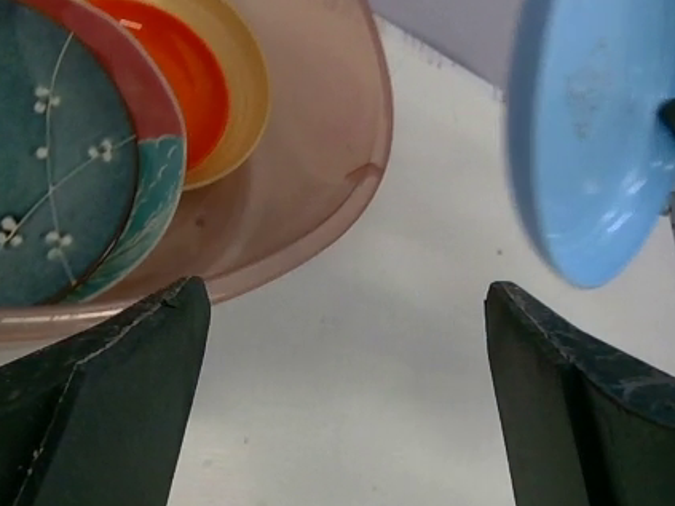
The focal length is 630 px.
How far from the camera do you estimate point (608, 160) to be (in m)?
0.322

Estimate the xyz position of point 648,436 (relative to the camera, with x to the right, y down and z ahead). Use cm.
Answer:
(3.1, 1.9, 6.2)

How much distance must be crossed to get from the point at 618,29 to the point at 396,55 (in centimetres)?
42.3

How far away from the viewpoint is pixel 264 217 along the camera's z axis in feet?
1.738

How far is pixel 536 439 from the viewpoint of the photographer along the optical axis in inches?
4.14

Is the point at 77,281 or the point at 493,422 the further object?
the point at 493,422

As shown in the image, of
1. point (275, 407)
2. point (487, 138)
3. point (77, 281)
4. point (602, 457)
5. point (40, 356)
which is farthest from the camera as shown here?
point (487, 138)

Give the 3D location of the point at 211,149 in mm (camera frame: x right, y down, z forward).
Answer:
(-98, -81, 490)

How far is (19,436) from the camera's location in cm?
7.6

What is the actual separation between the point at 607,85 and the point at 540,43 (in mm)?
118

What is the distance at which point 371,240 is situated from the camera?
58.8 centimetres

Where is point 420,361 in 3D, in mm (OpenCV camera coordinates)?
(76, 97, 569)

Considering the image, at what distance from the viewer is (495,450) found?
581 millimetres

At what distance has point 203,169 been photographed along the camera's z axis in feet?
1.576

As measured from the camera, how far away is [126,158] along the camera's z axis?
404 mm

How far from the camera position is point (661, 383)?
3.31 inches

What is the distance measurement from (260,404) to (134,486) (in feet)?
1.211

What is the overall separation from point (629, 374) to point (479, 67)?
0.754 metres

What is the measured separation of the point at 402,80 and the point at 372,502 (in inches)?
17.29

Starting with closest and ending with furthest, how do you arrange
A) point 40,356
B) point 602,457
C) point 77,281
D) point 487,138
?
point 602,457 < point 40,356 < point 77,281 < point 487,138

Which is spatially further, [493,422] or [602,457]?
[493,422]

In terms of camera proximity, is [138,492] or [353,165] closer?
[138,492]

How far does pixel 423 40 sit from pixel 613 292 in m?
0.396
